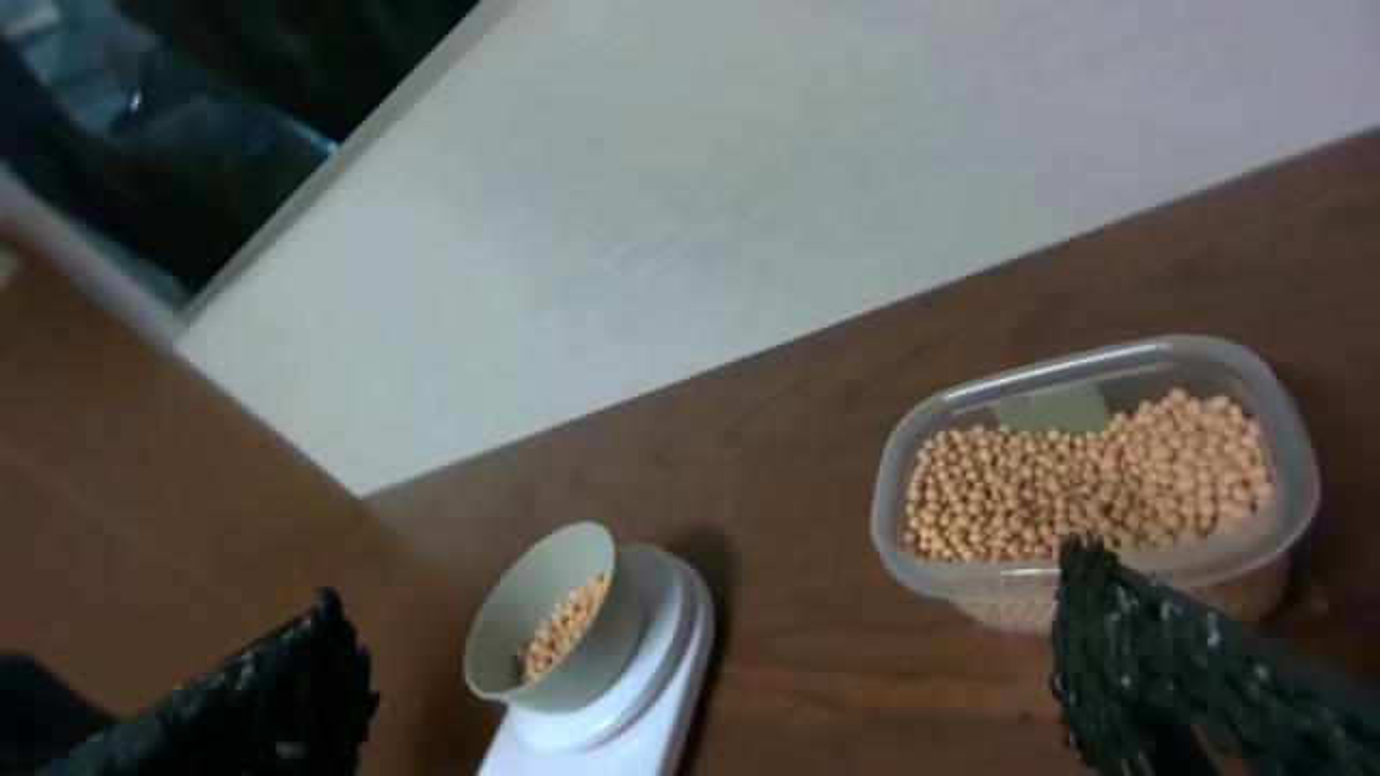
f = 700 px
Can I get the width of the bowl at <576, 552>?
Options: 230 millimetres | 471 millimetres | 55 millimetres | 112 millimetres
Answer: 112 millimetres
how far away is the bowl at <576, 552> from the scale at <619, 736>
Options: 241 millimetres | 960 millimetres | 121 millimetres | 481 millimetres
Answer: 121 millimetres
